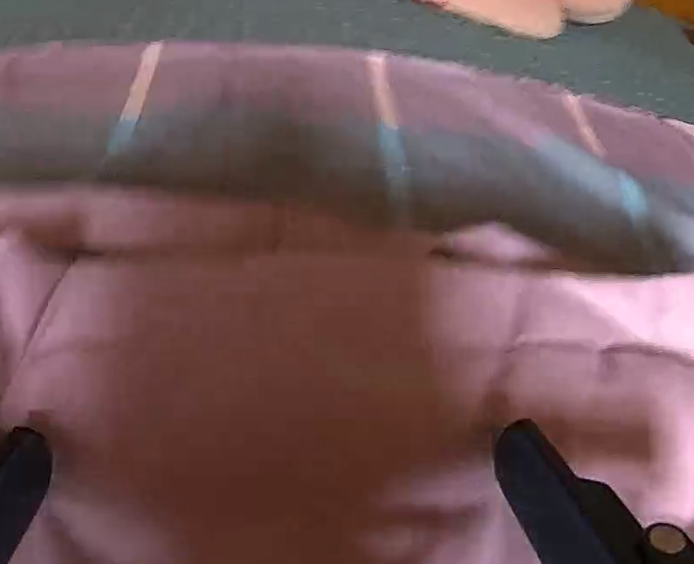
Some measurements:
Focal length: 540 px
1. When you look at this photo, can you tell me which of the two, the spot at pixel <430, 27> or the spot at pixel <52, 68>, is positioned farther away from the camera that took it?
The spot at pixel <430, 27>
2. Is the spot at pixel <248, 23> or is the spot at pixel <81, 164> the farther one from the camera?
The spot at pixel <248, 23>
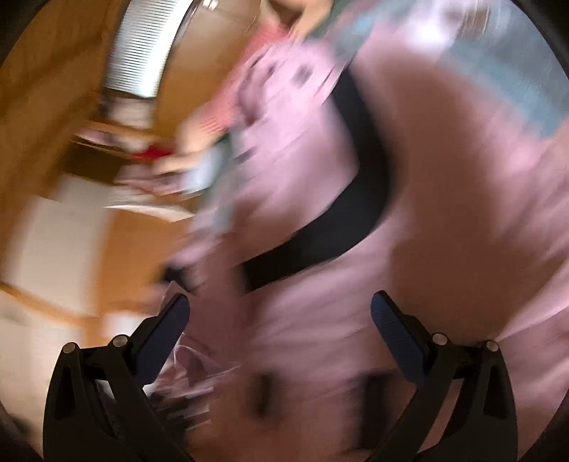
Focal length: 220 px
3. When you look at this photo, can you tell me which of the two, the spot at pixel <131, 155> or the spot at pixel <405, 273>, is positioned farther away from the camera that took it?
The spot at pixel <131, 155>
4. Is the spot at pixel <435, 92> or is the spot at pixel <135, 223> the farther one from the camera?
The spot at pixel <135, 223>
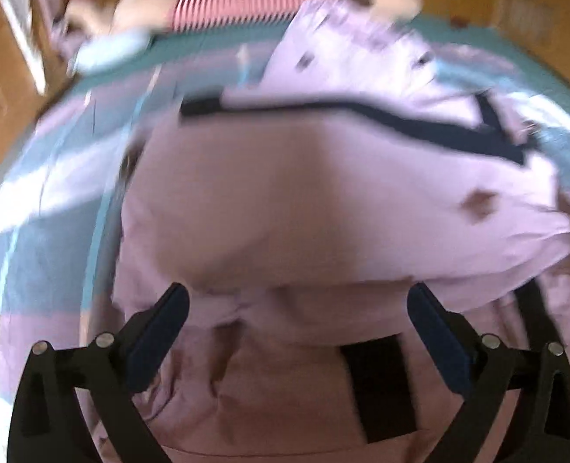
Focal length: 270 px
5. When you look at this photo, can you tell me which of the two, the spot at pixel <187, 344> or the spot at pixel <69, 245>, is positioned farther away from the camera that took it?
The spot at pixel <69, 245>
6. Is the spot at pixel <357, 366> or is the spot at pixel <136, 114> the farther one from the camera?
The spot at pixel <136, 114>
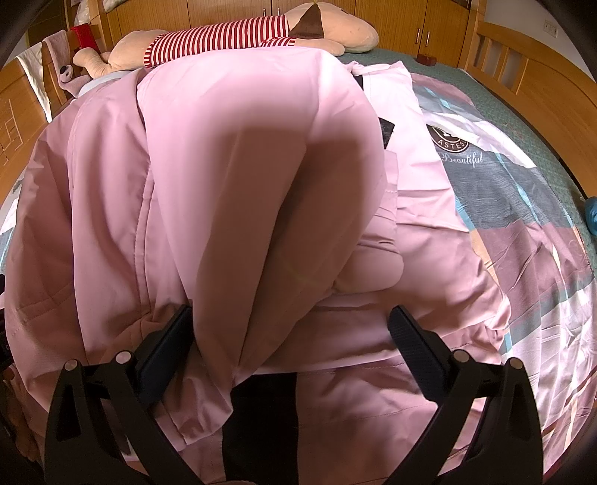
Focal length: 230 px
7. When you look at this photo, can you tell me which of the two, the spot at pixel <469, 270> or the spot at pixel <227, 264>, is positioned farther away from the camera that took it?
The spot at pixel <469, 270>
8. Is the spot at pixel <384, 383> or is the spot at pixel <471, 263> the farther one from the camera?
The spot at pixel <471, 263>
